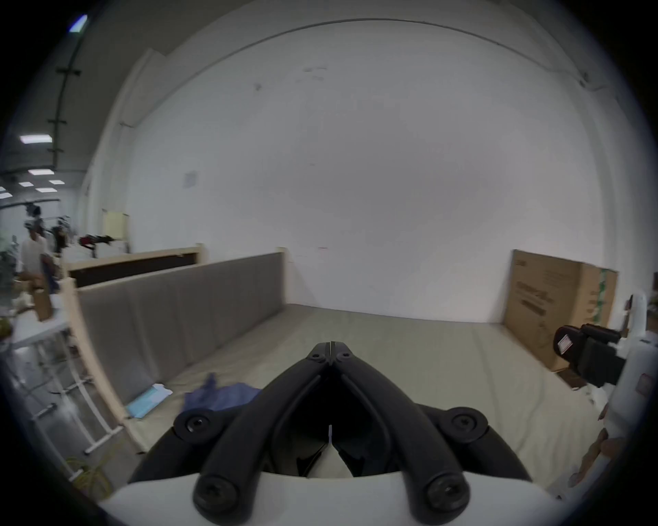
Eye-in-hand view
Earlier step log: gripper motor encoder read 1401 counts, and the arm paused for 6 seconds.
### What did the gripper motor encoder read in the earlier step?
The gripper motor encoder read 1401 counts.

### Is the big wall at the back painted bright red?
No, the wall at the back is white.

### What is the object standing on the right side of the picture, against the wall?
It is a brown cardboard box.

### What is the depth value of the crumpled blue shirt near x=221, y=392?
Depth: 0.44 m.

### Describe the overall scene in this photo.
A black two-fingered gripper reaches over a bed-like surface covered in pale beige fabric, with a white wall behind it. A cardboard box and part of a robot arm are on the right, while a grey panel with a wooden frame and some bunched blue cloth are on the left. Farther back on the left, a person stands in a room with ceiling lights.

